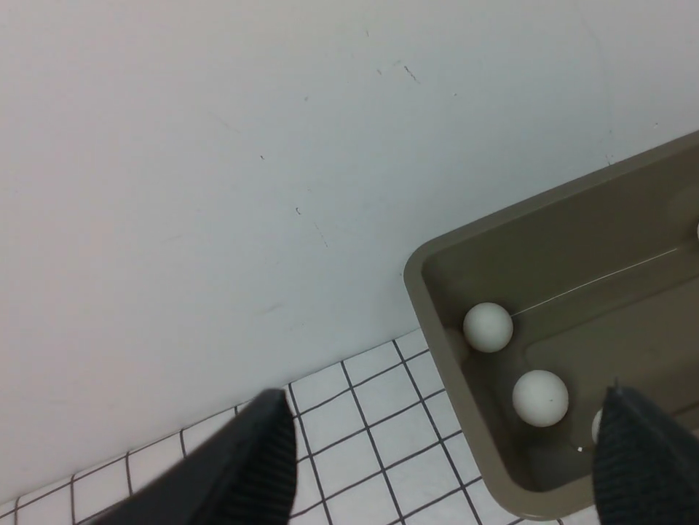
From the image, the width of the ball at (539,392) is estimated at 3.8 cm.
